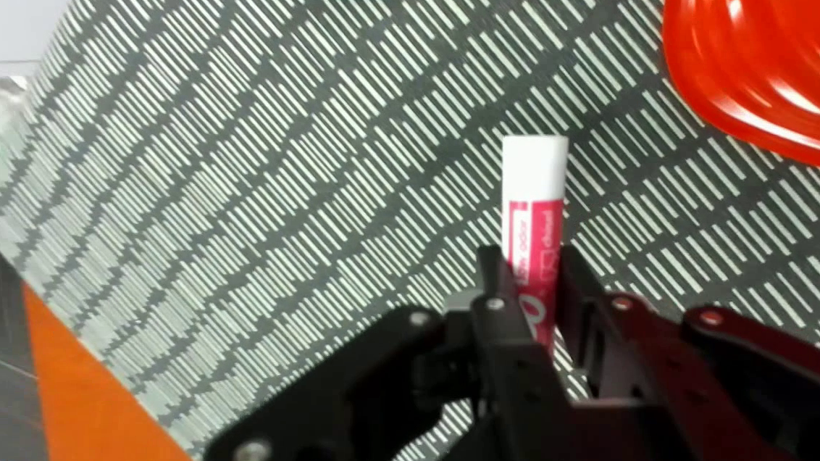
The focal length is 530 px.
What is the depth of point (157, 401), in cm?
42.3
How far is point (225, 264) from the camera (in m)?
0.349
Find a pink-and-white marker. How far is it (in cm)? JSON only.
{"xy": [534, 184], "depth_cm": 14.9}
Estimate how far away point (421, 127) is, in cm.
27.7
